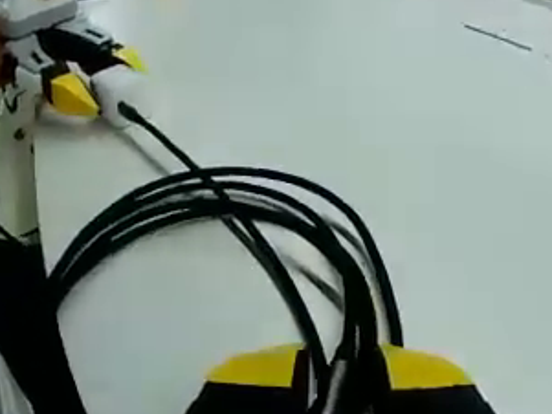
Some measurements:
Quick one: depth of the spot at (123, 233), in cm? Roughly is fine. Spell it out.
eighteen centimetres

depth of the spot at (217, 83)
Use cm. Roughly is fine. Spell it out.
thirty-three centimetres

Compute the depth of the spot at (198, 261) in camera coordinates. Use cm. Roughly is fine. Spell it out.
seventeen centimetres

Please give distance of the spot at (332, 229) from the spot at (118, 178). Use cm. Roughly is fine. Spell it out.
thirteen centimetres

